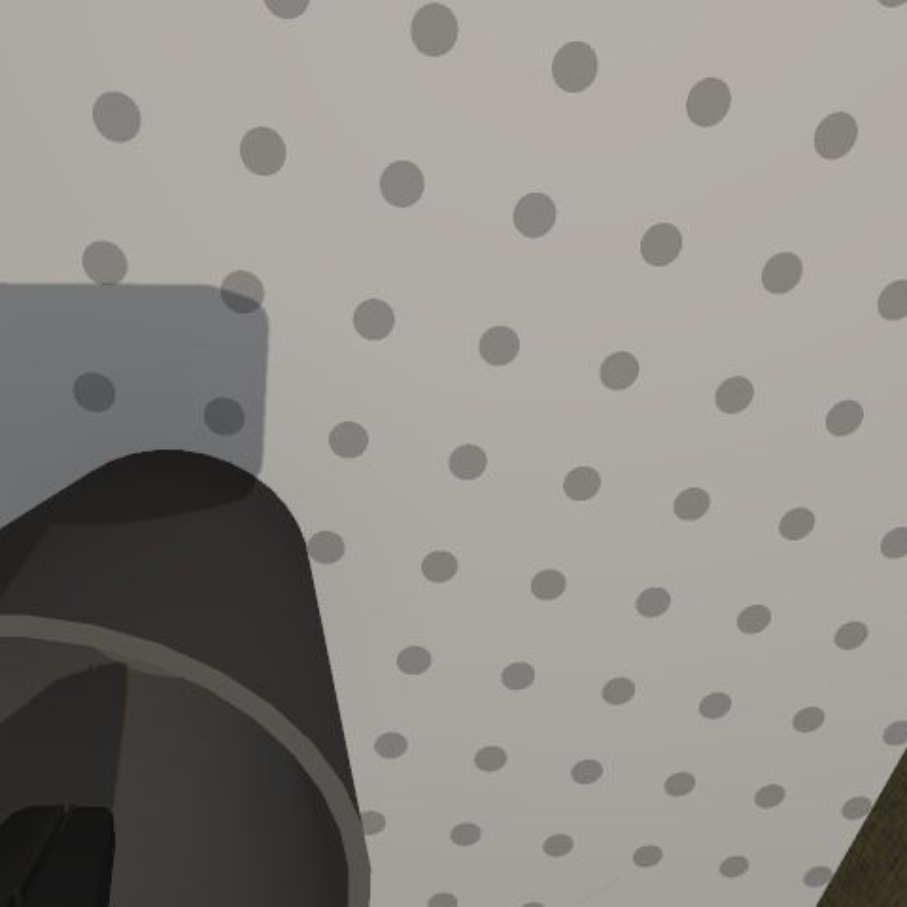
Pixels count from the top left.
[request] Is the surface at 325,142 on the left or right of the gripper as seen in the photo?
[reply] Right, I think.
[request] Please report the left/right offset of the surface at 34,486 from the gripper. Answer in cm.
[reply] For the surface at 34,486: 3 centimetres to the left.
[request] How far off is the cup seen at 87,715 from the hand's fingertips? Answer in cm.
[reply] 6 centimetres.
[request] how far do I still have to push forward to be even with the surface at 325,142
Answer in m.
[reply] Approximately 0.07 metres.
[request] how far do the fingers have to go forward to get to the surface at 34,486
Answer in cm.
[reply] Around 7 centimetres forward.
